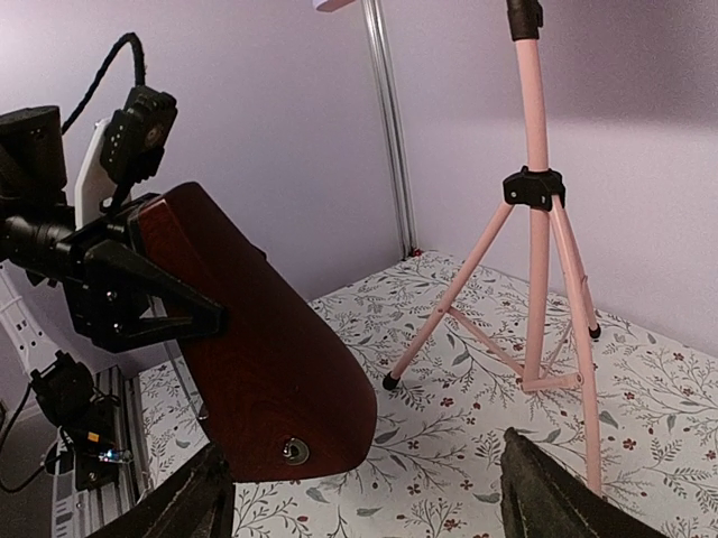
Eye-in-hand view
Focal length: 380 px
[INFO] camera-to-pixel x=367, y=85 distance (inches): 31
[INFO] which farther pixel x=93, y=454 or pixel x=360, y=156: pixel x=360, y=156
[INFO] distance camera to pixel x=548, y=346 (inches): 20
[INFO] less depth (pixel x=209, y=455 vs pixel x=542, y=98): pixel x=209, y=455
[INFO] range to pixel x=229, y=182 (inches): 27
